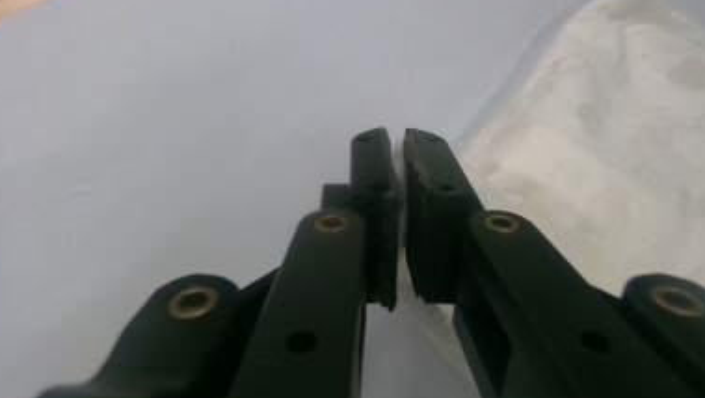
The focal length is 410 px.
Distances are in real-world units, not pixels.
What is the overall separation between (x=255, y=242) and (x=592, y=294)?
0.12m

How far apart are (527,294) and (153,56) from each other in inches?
7.11

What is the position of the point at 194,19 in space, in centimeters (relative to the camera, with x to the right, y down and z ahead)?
(-7.2, -8.2, 18.7)

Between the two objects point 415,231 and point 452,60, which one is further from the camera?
point 452,60

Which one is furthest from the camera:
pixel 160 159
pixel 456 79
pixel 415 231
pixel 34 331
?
pixel 456 79

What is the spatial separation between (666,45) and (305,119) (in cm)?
18.4

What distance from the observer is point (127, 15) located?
0.19m

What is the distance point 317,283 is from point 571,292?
0.129 ft

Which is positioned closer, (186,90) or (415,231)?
(415,231)

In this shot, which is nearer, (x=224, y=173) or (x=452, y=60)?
(x=224, y=173)

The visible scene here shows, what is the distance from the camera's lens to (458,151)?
16.8 cm

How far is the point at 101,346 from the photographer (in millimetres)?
137

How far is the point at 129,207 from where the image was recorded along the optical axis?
156mm

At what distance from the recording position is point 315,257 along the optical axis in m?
0.07

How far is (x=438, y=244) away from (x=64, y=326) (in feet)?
0.43

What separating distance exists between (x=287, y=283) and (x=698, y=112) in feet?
0.70

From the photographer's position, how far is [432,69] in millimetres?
184

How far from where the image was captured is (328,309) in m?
0.06

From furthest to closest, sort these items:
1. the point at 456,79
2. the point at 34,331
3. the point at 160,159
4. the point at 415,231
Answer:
the point at 456,79
the point at 160,159
the point at 34,331
the point at 415,231

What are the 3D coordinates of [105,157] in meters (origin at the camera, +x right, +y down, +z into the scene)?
(-0.098, -0.017, 0.163)

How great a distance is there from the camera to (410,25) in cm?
19.5

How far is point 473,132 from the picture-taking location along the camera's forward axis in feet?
0.56

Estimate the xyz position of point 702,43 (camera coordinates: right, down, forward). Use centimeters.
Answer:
(18.0, -8.0, 20.0)
